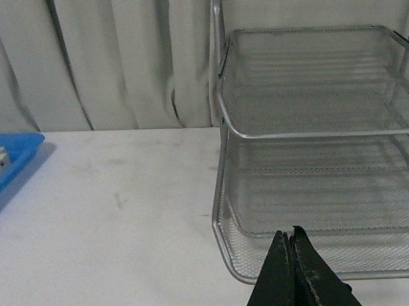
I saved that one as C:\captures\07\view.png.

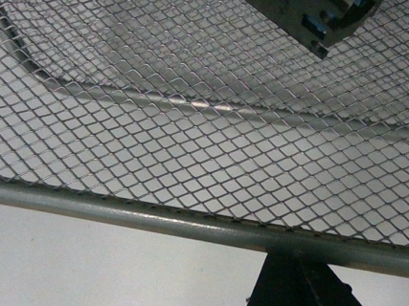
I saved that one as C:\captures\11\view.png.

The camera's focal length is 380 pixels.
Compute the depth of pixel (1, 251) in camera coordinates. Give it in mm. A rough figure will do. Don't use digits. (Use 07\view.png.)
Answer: Five hundred millimetres.
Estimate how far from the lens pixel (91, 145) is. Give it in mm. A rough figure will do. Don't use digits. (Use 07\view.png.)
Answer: Seven hundred thirteen millimetres.
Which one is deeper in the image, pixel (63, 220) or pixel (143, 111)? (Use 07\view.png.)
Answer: Pixel (143, 111).
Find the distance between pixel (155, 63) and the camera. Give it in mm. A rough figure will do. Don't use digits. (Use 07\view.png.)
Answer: Six hundred sixty-nine millimetres.
